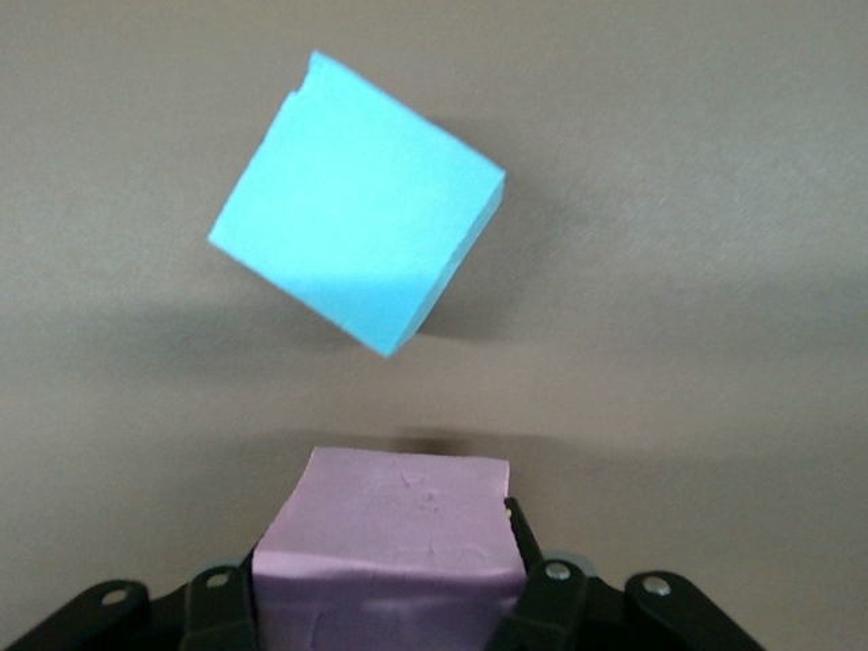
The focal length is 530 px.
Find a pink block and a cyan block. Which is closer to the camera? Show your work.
Pink block: at (389, 552), depth ~ 11.5 cm
Cyan block: at (357, 209), depth ~ 13.9 cm
Comparison: 11.5 < 13.9
Answer: pink block
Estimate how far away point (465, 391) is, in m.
0.201
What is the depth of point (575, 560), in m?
0.203
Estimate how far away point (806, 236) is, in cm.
18.6
